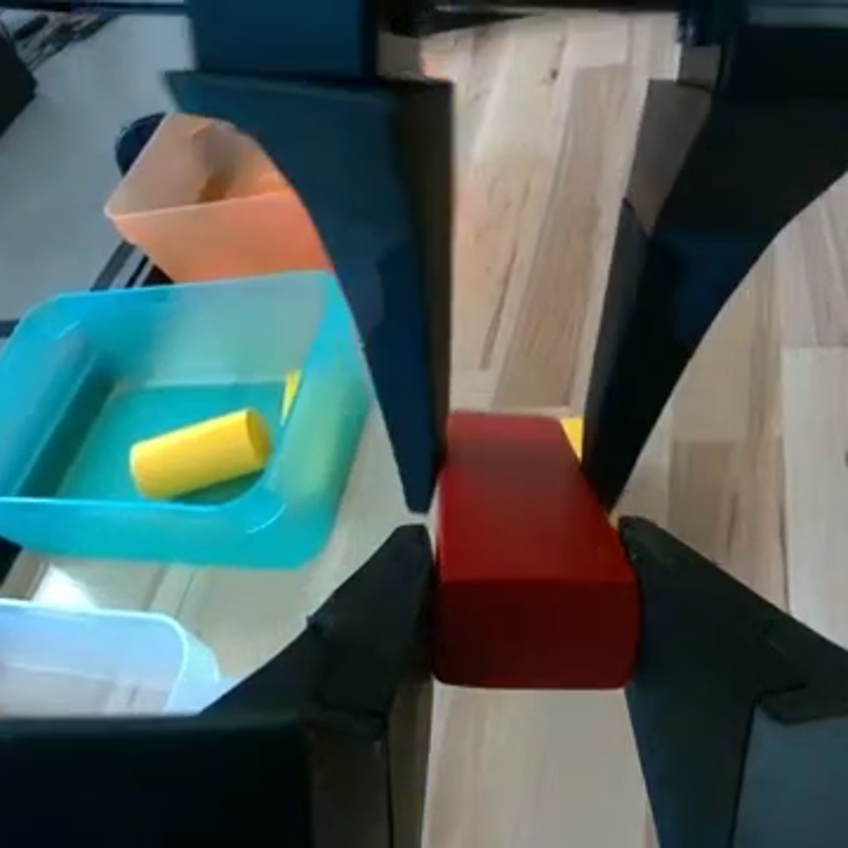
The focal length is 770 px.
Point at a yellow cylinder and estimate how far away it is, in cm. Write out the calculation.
Pixel: (201, 448)
Edges: (192, 425), (211, 488)
Size in the image = sqrt((211 - 192)^2 + (488 - 425)^2) = 66 px
Physical size ≈ 3.1 cm
Depth = focal length * physical size / size in the image = 770 * 3.1 / 66 = 36.2 cm
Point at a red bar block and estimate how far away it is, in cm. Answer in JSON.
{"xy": [531, 554], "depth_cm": 9.4}
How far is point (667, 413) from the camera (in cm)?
32.6
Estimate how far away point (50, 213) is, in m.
2.50
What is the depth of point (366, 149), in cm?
9.6
